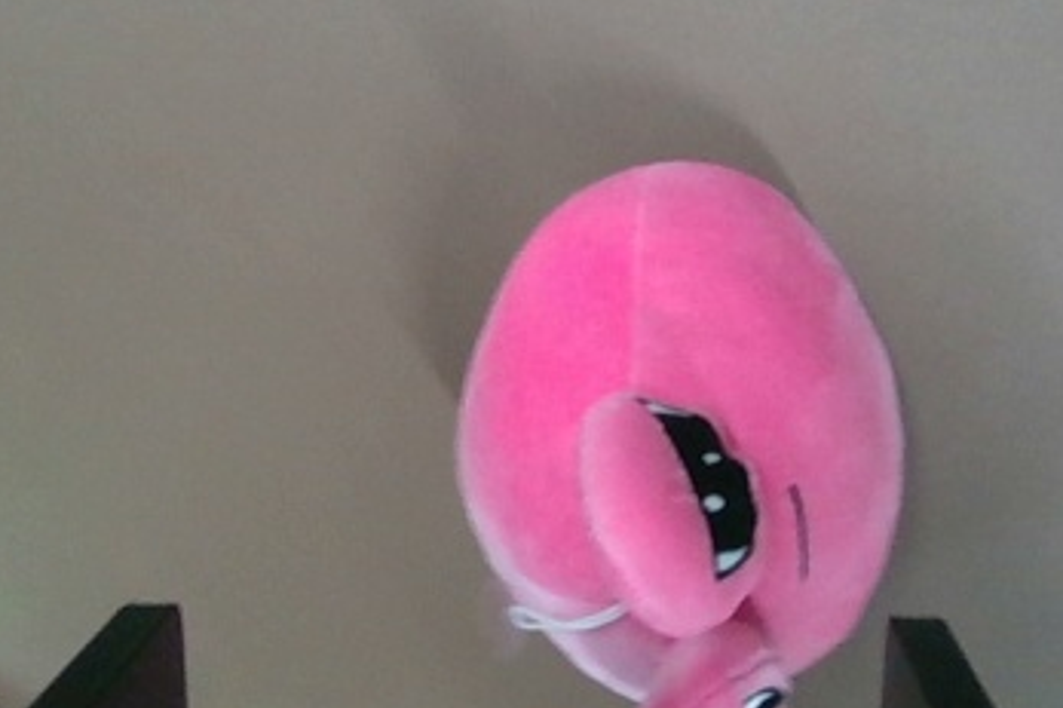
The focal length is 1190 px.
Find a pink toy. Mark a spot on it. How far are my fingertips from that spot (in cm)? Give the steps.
Where the fingertips would meet: at (535, 689), depth ~ 16.4 cm
Pink toy: at (678, 424), depth ~ 31.5 cm
Forward = object depth - fingertip depth = 31.5 - 16.4 = 15.1 cm
Right of the fingertips ~ 2.9 cm
Down from the fingertips ~ -1.3 cm
Distance = sqrt(forward**2 + right**2 + down**2) = sqrt(15.1**2 + 2.9**2 + (-1.3)**2) = 15.4 cm
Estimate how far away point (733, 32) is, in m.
0.43
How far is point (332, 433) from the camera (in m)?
0.50
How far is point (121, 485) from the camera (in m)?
0.53
